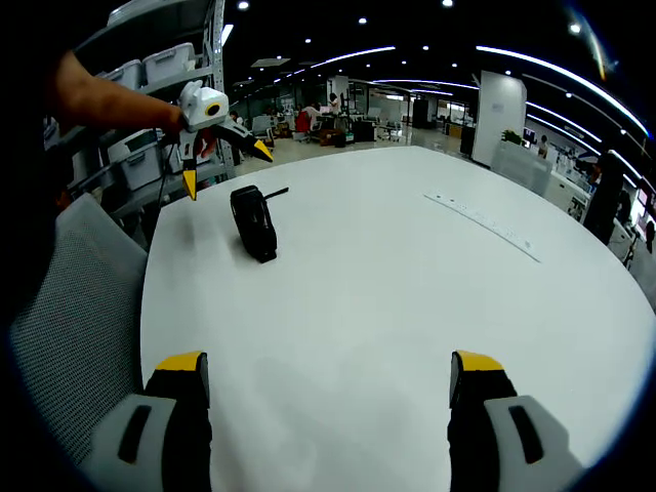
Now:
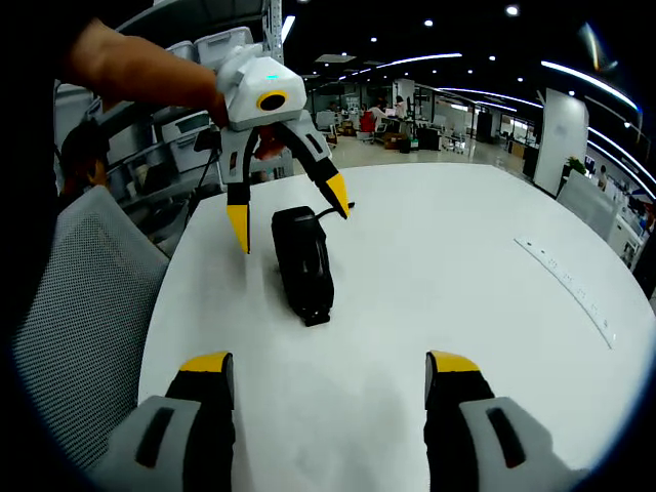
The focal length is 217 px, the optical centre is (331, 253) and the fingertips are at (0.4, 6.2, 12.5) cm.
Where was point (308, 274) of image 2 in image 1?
[257, 224]
